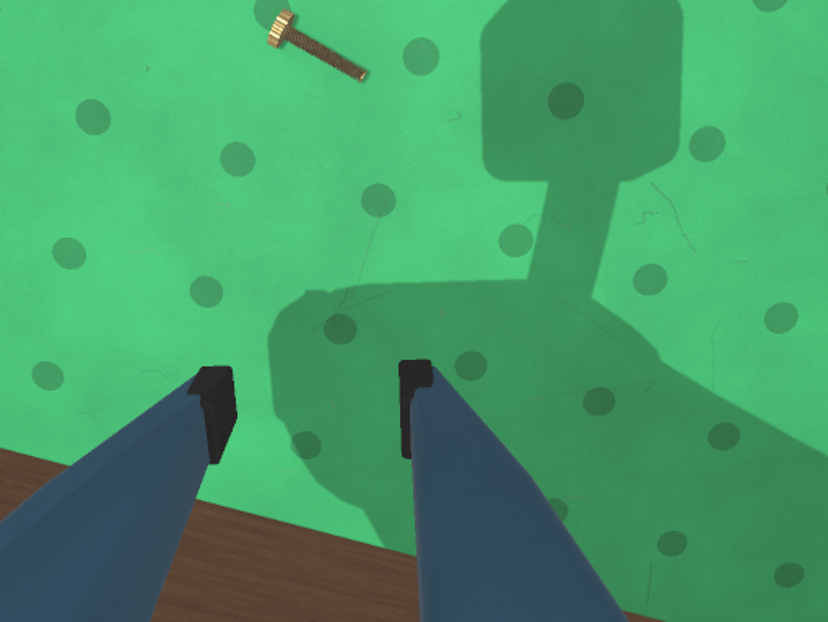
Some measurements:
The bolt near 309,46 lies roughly 0.11 meters from the fingertips.
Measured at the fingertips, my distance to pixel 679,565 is 0.20 meters.
